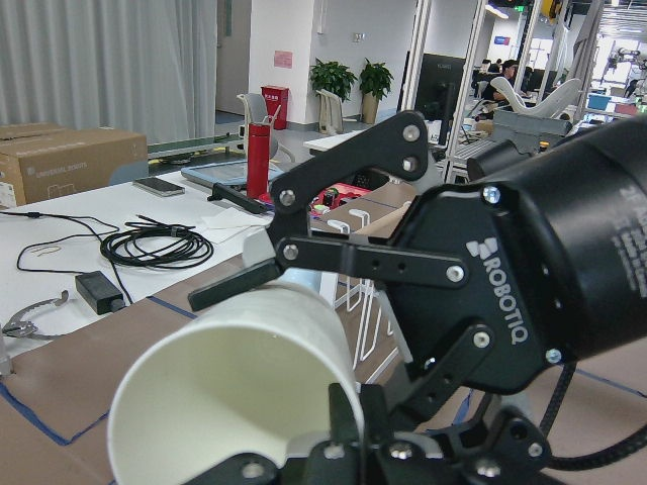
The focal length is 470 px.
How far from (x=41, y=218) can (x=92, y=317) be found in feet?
1.588

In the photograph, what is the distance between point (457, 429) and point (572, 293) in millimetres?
78

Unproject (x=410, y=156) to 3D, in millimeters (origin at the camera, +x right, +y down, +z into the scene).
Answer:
(29, -30, 162)

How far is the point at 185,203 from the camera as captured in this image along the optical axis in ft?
4.325

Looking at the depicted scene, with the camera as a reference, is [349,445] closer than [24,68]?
Yes

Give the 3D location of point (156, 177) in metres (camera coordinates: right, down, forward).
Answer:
(-0.551, -0.207, 1.500)

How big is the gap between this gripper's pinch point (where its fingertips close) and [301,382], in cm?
5.1

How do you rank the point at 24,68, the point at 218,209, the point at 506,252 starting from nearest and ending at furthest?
the point at 506,252
the point at 218,209
the point at 24,68

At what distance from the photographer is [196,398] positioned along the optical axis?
18.5 cm

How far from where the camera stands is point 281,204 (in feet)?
0.535

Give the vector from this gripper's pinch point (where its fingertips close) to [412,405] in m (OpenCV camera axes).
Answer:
(0.018, 0.000, 0.005)

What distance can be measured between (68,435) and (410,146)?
1.554 ft

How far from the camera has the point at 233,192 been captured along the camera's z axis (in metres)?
1.357

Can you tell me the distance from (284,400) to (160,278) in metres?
0.780

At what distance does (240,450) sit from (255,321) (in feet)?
0.231

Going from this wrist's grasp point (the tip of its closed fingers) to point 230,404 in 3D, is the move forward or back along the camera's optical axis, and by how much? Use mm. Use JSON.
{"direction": "forward", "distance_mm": 37}

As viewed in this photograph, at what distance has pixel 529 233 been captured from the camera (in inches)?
5.98

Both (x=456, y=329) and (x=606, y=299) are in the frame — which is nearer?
(x=606, y=299)

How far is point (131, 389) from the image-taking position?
0.154 m

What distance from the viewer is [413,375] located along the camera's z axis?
0.561ft

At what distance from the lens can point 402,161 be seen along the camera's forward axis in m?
0.162

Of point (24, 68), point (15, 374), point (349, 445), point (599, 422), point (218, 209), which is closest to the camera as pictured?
point (349, 445)

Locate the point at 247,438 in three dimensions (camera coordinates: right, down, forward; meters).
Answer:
(-0.033, 0.079, 0.189)

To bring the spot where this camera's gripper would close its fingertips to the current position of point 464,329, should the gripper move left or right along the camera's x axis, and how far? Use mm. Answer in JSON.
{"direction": "right", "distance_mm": 36}

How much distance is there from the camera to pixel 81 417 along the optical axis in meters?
0.486

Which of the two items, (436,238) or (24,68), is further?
(24,68)

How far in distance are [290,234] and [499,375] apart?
9.0 cm
